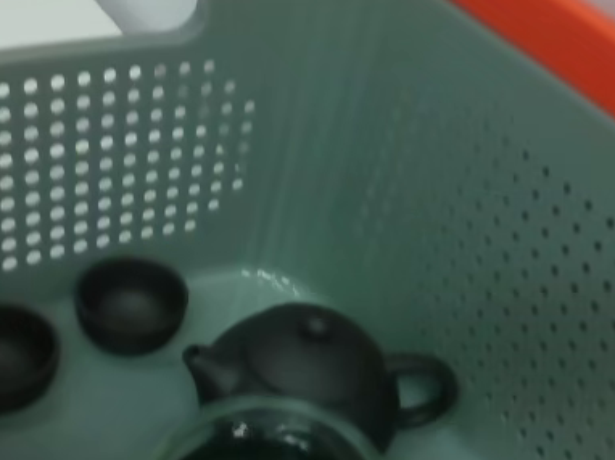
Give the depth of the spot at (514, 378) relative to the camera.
Roughly 0.385 m
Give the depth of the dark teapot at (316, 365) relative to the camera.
Roughly 0.374 m
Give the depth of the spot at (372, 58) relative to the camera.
Roughly 0.400 m
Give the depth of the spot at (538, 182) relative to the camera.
Roughly 0.352 m
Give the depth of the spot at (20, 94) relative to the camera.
Roughly 0.349 m
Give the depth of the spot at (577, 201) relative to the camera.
Roughly 0.340 m
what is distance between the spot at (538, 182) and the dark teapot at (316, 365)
Roughly 0.108 m
